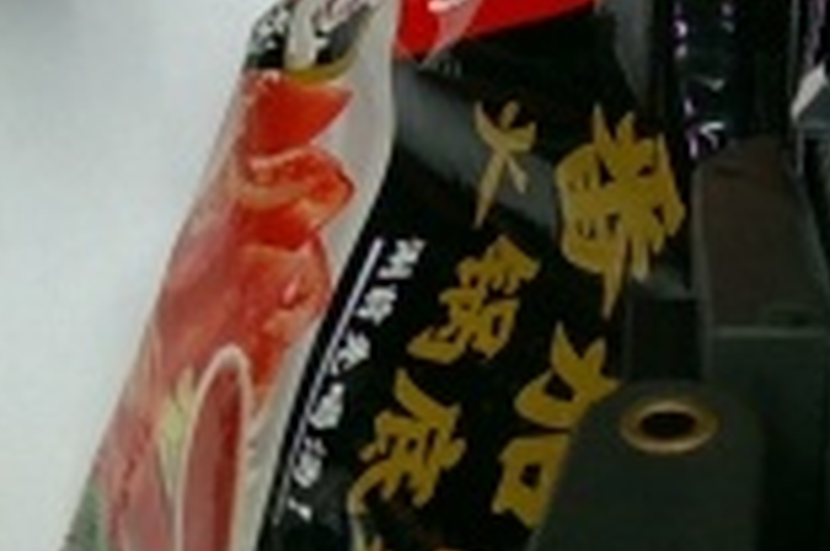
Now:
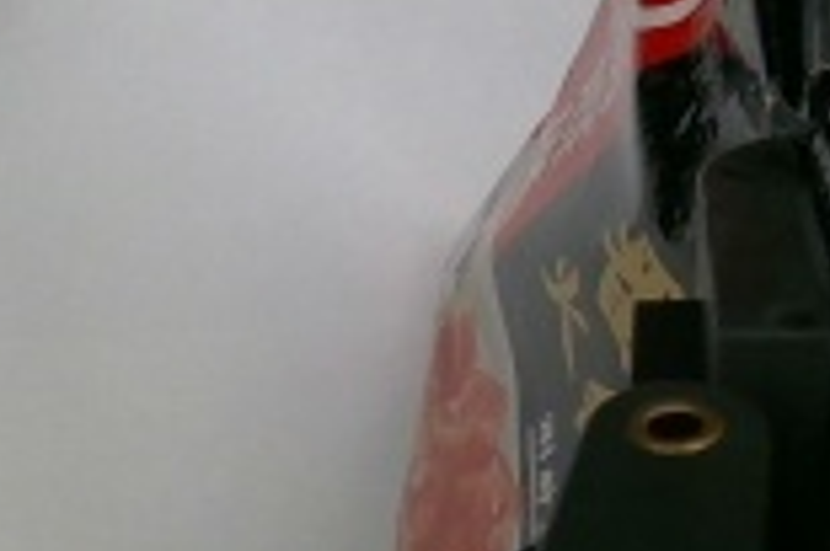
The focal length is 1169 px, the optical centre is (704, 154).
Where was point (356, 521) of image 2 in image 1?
out of view
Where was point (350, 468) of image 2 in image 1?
out of view
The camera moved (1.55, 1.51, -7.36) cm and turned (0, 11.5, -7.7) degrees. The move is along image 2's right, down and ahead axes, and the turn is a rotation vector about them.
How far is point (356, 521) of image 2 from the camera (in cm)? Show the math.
Same point in image 1: out of view, so can't triangulate
Depth ≈ 28.9 cm
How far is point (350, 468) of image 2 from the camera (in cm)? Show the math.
Same point in image 1: out of view, so can't triangulate
Depth ≈ 29.4 cm
